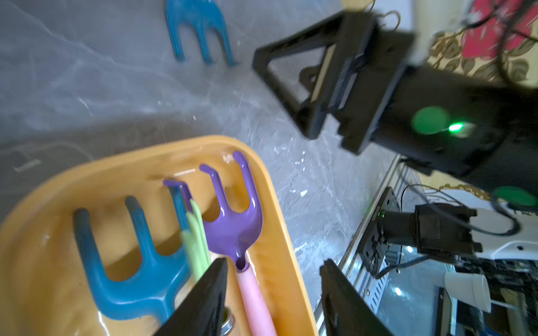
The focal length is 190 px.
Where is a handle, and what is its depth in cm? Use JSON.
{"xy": [260, 322], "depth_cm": 19.4}
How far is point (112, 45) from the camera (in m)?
0.177
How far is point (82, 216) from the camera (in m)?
0.138
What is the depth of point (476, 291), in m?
0.550
